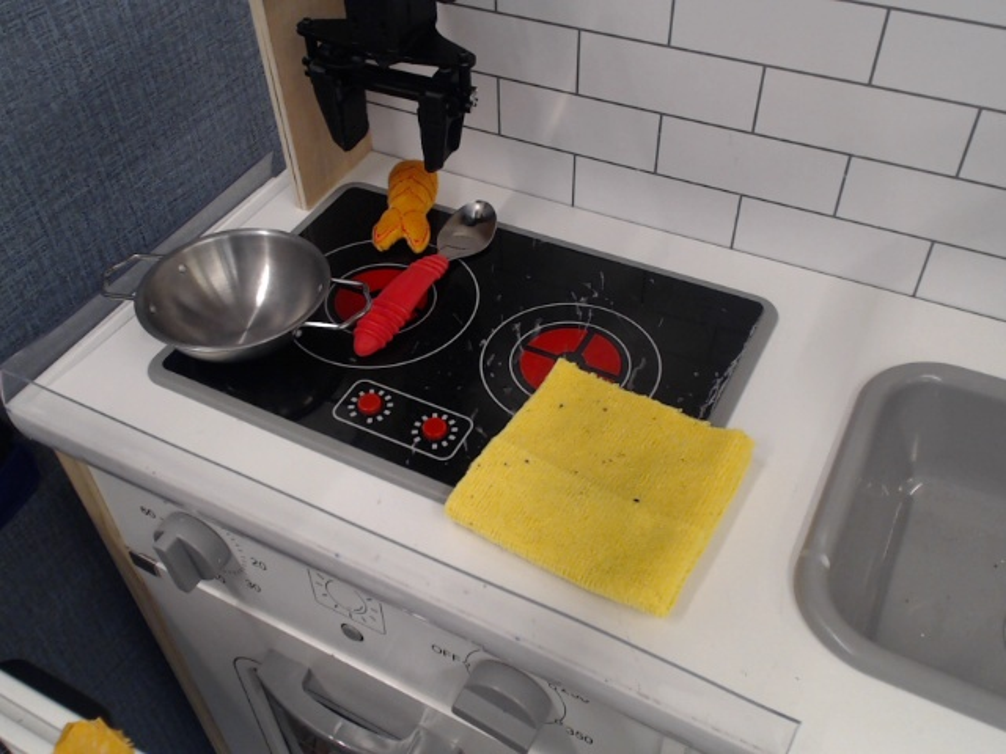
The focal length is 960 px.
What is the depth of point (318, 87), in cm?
51.4
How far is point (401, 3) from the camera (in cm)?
47.0
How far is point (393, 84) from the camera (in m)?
0.503
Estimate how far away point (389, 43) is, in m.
0.477
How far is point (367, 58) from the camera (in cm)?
48.7
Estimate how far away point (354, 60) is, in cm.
51.6
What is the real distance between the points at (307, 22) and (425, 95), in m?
0.079
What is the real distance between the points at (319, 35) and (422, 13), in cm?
5.5
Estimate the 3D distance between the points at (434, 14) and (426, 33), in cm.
1.5
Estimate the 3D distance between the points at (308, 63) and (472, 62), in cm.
10.0
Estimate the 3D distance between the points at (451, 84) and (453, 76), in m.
0.004
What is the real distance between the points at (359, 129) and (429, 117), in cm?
6.9
